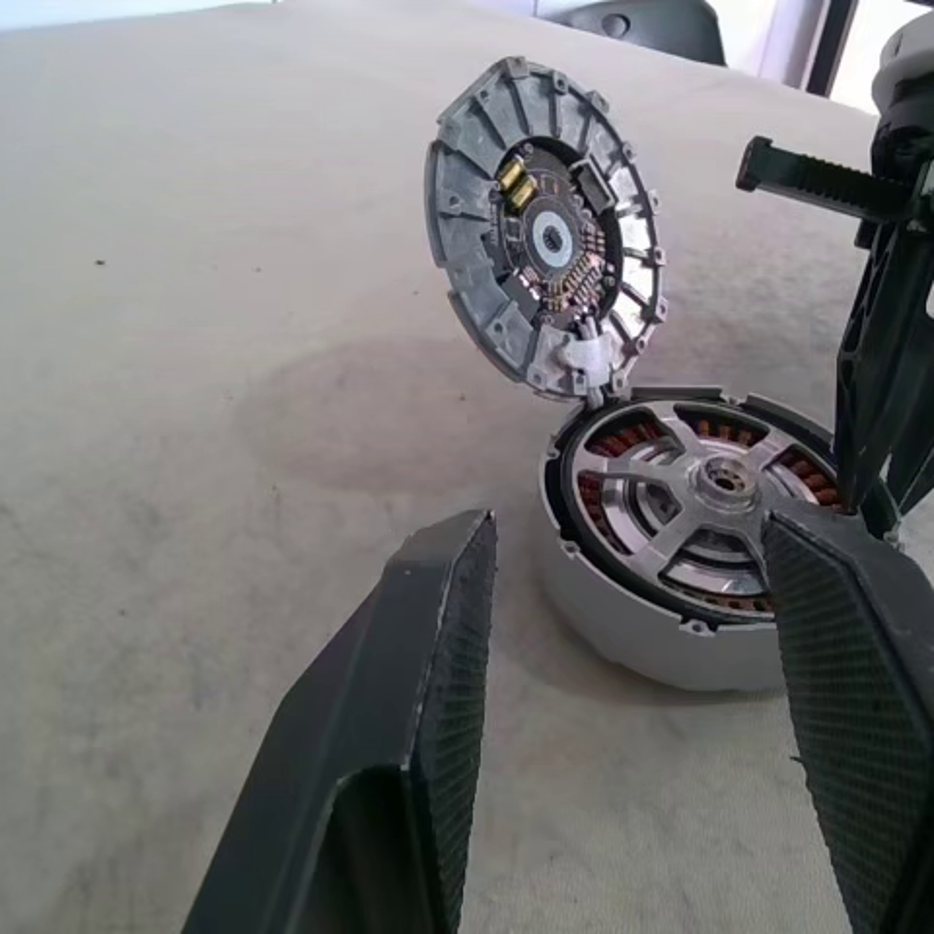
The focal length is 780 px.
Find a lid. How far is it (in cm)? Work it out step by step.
Position in the image: (541, 205)
Edges: (476, 81), (618, 392)
Span in pixels = √((618 - 476)² + (392 - 81)²) = 342 px
Real span ≈ 8.3 cm
Depth = focal length · real span / span in pixels = 780 · 8.3 / 342 = 18.9 cm
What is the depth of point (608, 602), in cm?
16.1
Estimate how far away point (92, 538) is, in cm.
18.6
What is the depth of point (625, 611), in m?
0.159
